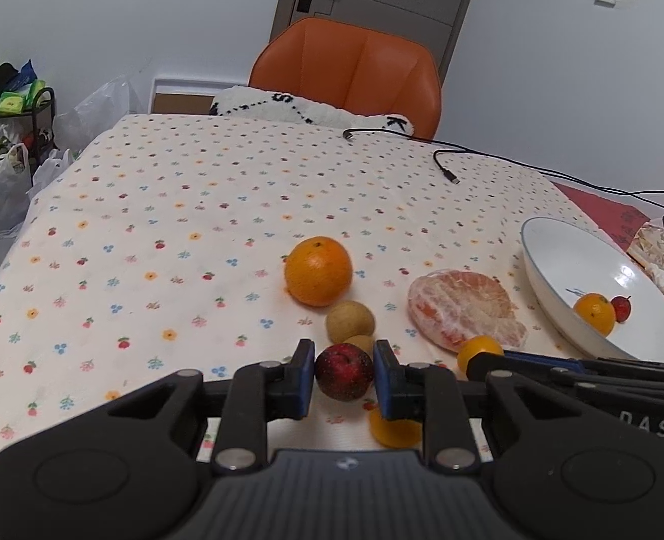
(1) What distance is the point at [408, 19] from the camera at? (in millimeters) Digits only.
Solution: 1459
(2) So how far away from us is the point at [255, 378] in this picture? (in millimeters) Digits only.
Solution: 98
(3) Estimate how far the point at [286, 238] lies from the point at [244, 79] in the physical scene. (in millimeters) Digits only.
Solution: 1525
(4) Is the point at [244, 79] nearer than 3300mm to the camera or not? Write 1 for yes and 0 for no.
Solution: 1
